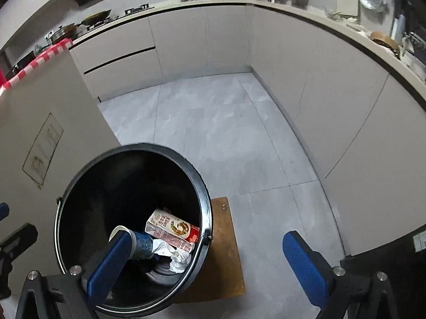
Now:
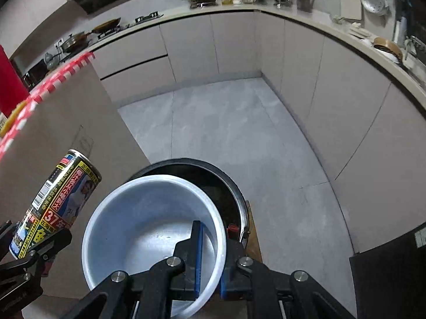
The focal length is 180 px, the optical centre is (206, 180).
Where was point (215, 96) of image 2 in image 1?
[202, 90]
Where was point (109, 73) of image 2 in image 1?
[96, 65]
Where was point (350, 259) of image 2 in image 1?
[341, 262]
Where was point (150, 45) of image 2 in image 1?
[138, 36]
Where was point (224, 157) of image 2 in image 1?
[207, 152]
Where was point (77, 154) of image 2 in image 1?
moved
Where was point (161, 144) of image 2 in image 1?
[144, 137]
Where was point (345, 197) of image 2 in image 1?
[336, 196]
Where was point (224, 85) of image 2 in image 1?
[212, 79]
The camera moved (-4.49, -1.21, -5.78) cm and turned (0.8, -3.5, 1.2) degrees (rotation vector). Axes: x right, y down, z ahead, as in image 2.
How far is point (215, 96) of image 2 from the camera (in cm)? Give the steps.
In image 1: (202, 90)
Lens distortion: too large to triangulate
Depth by eye ~ 152.7 cm
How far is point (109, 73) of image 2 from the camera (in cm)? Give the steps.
In image 1: (96, 65)
Lens distortion: too large to triangulate
Depth by eye ~ 134.0 cm
